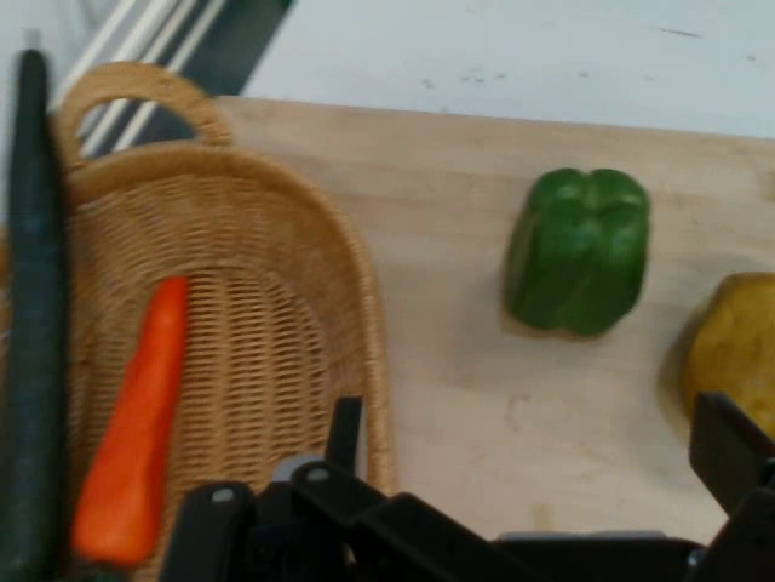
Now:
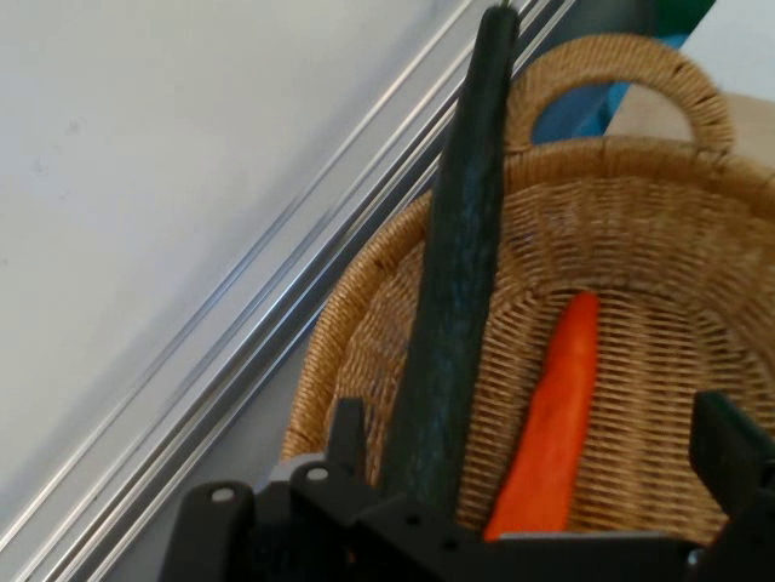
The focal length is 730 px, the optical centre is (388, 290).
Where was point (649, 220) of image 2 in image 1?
[215, 208]
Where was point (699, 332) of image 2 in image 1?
[264, 290]
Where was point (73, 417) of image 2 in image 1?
out of view
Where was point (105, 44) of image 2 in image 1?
out of view
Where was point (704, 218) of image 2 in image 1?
[245, 200]
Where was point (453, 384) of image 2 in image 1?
[37, 367]
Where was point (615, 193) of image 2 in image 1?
[178, 190]
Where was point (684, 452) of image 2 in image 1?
[256, 383]
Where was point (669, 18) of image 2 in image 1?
hidden
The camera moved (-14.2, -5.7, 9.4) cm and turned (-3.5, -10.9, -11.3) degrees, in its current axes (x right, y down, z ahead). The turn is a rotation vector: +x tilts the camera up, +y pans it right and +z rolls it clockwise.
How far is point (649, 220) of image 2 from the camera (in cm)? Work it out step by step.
Match in image 1: (215, 208)
Lens distortion: small
Corrected for the turn = (215, 208) rotated by (3.5, 10.9, 11.3) degrees = (379, 147)
Disparity in x = 379 − 649 = -270 px
Pixels from centre = 379 − 388 = -9 px
Depth = (focal length × move right − pixels from centre × move ahead) / disparity = (730 × (-14.2) − (-9) × 9.4) / (-270) = (-10366 − (-84.6)) / (-270) = -10281.4 / (-270) = 38.1 cm
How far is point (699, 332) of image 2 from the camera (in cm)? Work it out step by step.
Match in image 1: (264, 290)
Lens distortion: small
Corrected for the turn = (264, 290) rotated by (3.5, 10.9, 11.3) degrees = (410, 235)
Disparity in x = 410 − 699 = -289 px
Pixels from centre = 410 − 388 = 22 px
Depth = (focal length × move right − pixels from centre × move ahead) / disparity = (730 × (-14.2) − 22 × 9.4) / (-289) = (-10366 − 206.8) / (-289) = -10572.8 / (-289) = 36.6 cm
